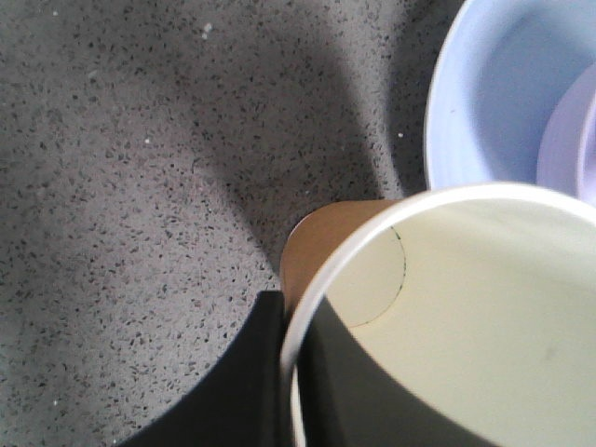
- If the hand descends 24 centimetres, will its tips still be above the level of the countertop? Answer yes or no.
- no
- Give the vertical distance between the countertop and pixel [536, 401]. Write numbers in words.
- ten centimetres
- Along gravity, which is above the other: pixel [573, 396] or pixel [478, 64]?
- pixel [573, 396]
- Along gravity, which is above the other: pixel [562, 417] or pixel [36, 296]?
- pixel [562, 417]
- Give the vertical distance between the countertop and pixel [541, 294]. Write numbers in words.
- ten centimetres
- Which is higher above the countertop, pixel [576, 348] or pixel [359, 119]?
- pixel [576, 348]
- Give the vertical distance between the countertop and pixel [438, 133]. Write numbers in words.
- two centimetres
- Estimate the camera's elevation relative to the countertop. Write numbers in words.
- twenty-two centimetres
